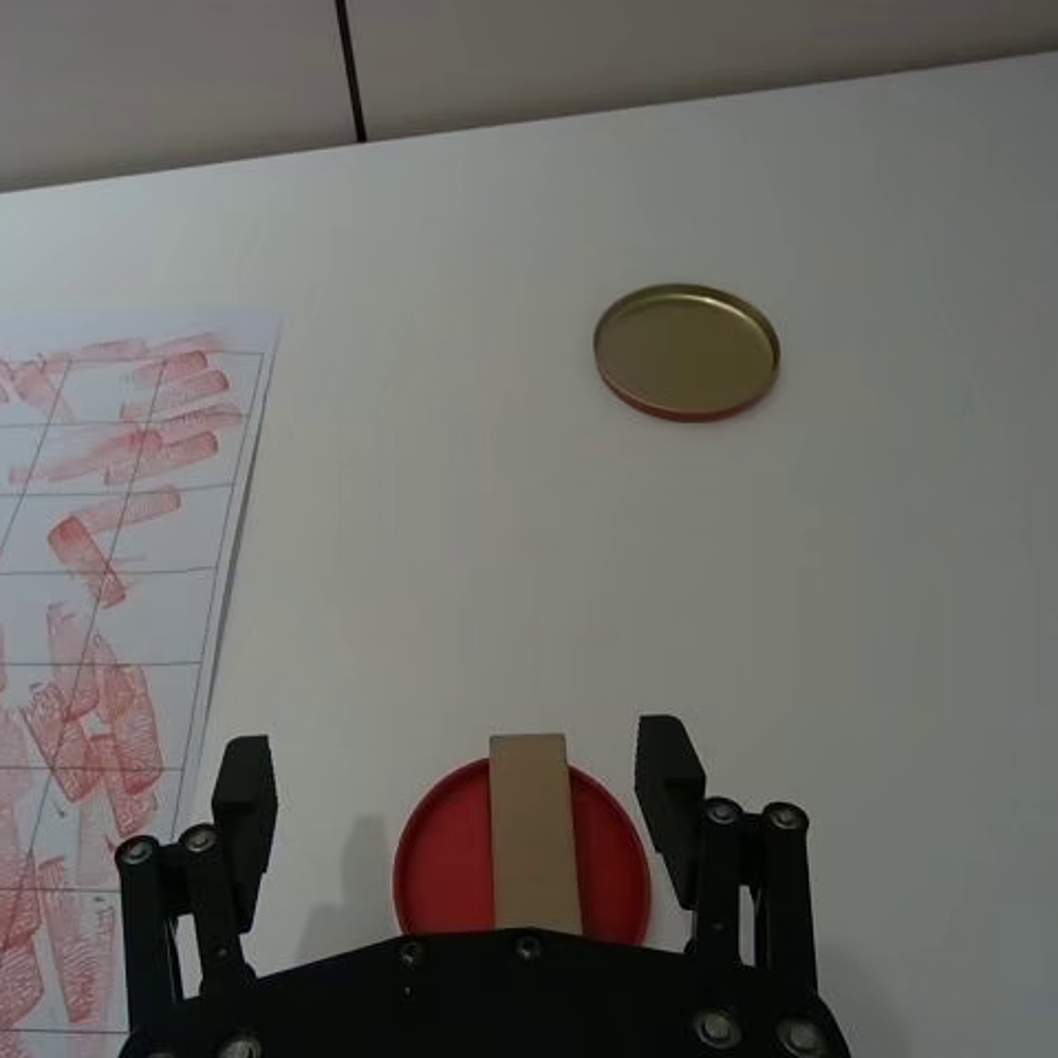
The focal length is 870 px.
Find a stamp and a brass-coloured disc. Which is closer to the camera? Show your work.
Stamp: pixel (527, 827), depth ≈ 19.7 cm
Brass-coloured disc: pixel (688, 355), depth ≈ 31.6 cm
Depths: 19.7 < 31.6
Closer: stamp
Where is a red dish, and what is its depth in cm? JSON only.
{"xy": [437, 871], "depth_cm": 22.5}
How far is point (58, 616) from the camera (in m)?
0.279
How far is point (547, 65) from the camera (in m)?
0.390
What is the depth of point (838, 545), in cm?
27.5
